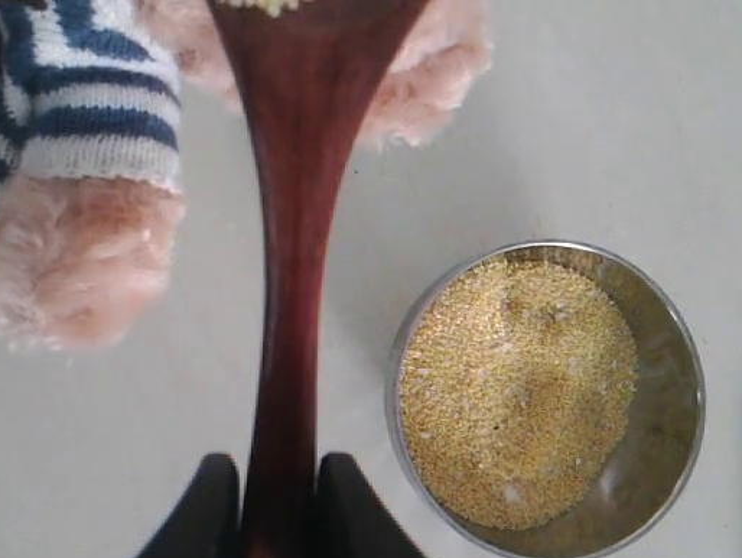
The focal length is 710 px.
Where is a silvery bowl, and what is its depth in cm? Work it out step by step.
Position in the image: (673, 463)
Opposite edges: (398, 457), (697, 350)
Size in the image = √((697 − 398)² + (457 − 350)²) = 318 px
Real size ≈ 13.9 cm
Distance = focal length × real size ÷ size in the image = 710 × 13.9 ÷ 318 = 31.0 cm
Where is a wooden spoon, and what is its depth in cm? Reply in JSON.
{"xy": [290, 260], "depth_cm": 11.1}
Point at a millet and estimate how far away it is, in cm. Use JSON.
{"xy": [521, 382], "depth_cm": 33.2}
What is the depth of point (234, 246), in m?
0.355
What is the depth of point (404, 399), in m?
0.312
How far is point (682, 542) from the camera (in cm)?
37.6
